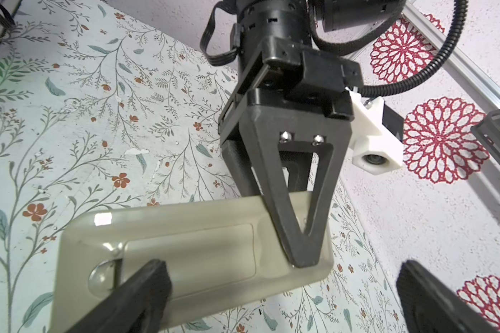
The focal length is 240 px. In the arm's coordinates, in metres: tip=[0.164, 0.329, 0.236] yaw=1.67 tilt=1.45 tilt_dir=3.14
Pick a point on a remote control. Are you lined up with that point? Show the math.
Remote control: pixel (181, 244)
Where the gripper would land if lowered straight down: (229, 307)
Offset right in the image ≈ -0.033 m
Offset up in the image ≈ 0.013 m
Image right, in the arm's axes = (cos(yaw), sin(yaw)) = (cos(1.67), sin(1.67)) = (-0.099, 0.995)
Image up, in the arm's axes = (-sin(yaw), cos(yaw)) = (-0.995, -0.099)
Move = offset right · image right + offset up · image up = -0.033 · (-0.099, 0.995) + 0.013 · (-0.995, -0.099) = (-0.010, -0.034) m
Goal = tip + move = (0.164, 0.329) + (-0.010, -0.034) = (0.154, 0.295) m
Distance to move = √((-0.010)² + (-0.034)²) = 0.035 m
Lined up (within 0.02 m)? 0.035 ≥ 0.02, so no
